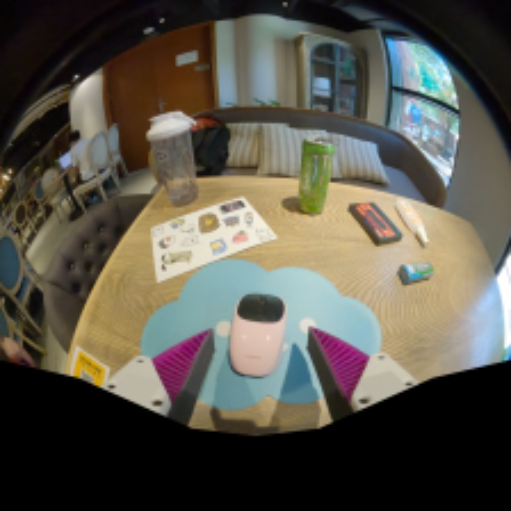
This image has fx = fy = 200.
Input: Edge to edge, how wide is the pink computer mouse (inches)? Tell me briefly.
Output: Somewhere near 2 in.
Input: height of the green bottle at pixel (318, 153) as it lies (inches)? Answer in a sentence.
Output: Its top is 6 in up.
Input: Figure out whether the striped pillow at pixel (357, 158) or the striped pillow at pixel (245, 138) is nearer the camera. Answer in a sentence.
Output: That's the striped pillow at pixel (357, 158).
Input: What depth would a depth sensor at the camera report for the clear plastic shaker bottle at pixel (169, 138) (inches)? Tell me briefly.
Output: Maybe 12 in.
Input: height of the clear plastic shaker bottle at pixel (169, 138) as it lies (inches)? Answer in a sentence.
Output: I'd say 8 in.
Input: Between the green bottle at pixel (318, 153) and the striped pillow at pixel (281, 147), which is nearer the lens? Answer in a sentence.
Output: The green bottle is in front.
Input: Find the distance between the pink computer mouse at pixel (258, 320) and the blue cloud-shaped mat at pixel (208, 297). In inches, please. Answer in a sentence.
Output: They're about 4 in apart.
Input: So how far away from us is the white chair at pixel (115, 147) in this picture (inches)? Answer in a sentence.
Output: I'd say 82 in.
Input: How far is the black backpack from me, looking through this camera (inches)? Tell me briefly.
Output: About 42 in.
